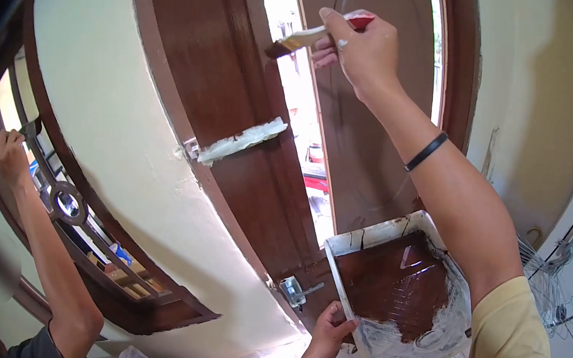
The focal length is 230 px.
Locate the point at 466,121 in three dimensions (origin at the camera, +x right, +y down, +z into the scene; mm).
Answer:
(608, -212, 583)

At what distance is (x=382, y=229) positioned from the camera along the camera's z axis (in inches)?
19.93

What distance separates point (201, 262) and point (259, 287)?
241 millimetres

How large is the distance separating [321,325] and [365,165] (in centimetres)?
38.2

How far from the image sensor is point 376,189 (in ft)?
1.955

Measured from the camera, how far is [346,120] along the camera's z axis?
0.449 meters

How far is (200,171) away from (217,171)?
7.5cm

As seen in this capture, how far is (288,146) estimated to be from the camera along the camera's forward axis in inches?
16.65

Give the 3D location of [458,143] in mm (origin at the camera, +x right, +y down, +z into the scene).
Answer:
(594, -139, 624)

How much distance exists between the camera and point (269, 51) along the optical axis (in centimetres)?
28.9

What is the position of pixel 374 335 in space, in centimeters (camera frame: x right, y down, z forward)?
(16.0, 29.6, 33.2)

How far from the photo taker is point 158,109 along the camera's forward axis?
0.344m

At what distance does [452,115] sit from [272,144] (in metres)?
0.560

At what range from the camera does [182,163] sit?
1.365ft

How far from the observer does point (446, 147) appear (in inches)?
6.97

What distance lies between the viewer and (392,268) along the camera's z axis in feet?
1.664
